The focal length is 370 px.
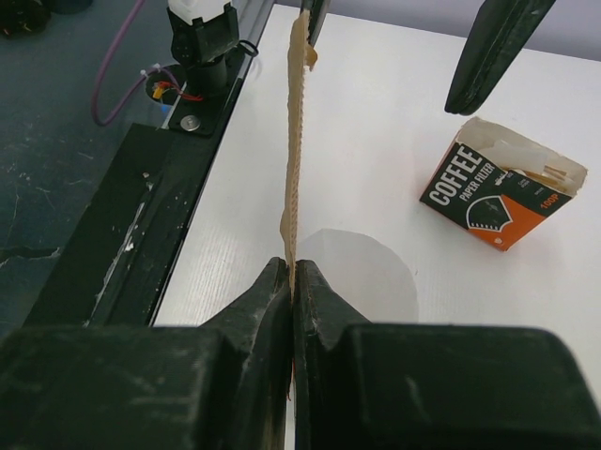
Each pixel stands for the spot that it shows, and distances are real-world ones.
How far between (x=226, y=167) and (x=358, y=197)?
7.60 inches

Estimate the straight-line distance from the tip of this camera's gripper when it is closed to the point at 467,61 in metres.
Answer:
0.097

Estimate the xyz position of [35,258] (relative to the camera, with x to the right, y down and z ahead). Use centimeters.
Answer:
(-32.6, 4.5, 45.2)

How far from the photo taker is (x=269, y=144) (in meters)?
0.555

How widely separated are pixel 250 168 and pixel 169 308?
0.729 ft

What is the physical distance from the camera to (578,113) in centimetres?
62.3

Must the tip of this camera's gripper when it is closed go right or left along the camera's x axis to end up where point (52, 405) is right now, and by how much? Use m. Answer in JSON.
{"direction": "left", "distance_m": 0.017}

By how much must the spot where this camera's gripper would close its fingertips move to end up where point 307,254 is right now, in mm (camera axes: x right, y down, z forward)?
(9, 5, 122)

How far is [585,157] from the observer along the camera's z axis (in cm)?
57.9

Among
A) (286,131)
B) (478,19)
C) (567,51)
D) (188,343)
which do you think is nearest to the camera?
(188,343)

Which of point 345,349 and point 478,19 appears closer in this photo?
point 345,349

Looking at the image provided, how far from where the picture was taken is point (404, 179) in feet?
1.766

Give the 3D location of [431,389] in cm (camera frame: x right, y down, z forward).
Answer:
(1.1, 1.4, 3.0)

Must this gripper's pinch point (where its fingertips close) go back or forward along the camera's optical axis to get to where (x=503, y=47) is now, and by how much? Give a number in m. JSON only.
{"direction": "back", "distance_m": 0.041}

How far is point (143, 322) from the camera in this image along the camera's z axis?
42.4cm

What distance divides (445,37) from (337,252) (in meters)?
0.619

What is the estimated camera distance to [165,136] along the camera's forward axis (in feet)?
1.794

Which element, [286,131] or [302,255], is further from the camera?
[286,131]

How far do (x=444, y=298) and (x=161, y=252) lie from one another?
1.179ft

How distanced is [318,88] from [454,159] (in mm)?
280

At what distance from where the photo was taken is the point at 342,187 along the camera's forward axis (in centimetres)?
52.6

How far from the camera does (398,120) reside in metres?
0.593

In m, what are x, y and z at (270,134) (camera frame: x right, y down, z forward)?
(-0.042, -0.134, 0.565)

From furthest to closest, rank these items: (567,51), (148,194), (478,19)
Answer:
1. (567,51)
2. (148,194)
3. (478,19)

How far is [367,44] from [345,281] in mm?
560

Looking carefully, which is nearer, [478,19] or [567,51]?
[478,19]

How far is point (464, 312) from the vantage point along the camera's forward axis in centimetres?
45.1
